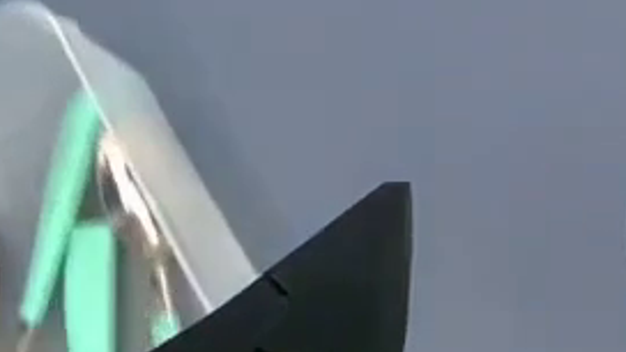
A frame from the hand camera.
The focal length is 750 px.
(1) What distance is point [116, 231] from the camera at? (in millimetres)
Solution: 346 millimetres.
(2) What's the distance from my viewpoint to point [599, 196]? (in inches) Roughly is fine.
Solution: 11 inches.
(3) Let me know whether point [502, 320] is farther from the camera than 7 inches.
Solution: Yes.
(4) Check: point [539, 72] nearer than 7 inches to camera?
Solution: No.
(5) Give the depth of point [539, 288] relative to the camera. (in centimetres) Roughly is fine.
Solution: 29 centimetres.
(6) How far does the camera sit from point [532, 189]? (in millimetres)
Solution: 297 millimetres.
